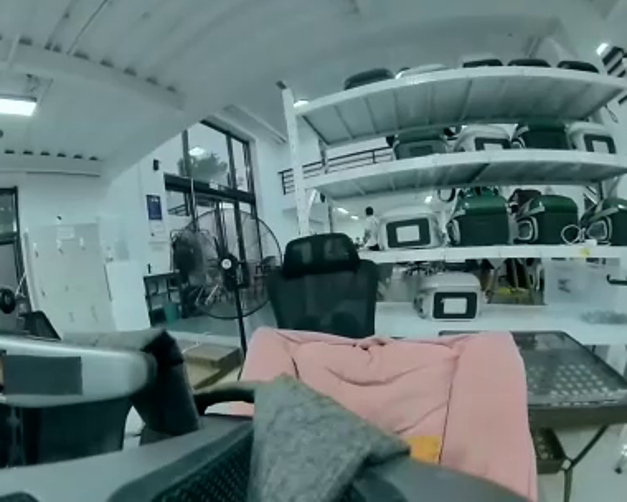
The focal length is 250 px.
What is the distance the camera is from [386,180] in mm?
1507

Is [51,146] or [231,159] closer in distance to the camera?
[51,146]

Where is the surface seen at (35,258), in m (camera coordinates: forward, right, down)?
(1.764, -3.026, -0.094)

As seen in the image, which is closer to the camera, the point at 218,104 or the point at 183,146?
the point at 218,104

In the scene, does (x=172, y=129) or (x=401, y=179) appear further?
(x=172, y=129)

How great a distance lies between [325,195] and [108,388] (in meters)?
1.770

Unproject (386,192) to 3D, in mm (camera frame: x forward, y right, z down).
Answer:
(1797, 517, -416)

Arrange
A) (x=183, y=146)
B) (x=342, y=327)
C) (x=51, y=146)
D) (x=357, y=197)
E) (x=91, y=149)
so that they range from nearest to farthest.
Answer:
(x=342, y=327) < (x=357, y=197) < (x=51, y=146) < (x=91, y=149) < (x=183, y=146)

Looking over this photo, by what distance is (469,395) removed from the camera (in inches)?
17.11

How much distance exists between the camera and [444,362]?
1.639 feet

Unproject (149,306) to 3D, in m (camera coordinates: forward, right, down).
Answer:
(3.233, -2.504, 0.779)

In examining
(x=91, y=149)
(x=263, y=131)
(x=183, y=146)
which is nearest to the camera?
(x=91, y=149)

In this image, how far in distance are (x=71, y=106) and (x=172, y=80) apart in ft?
3.582

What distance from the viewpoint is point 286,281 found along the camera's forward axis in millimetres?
1161

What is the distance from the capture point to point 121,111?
216.7 cm

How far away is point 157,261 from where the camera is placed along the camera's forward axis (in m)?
3.785

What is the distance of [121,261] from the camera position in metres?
2.885

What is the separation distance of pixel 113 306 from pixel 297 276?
2950mm

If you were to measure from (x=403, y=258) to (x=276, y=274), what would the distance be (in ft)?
2.000

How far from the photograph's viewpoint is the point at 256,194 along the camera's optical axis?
6993mm

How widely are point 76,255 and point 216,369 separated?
7.487 feet

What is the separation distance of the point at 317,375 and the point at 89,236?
11.241 ft

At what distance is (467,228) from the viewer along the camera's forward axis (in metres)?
1.219
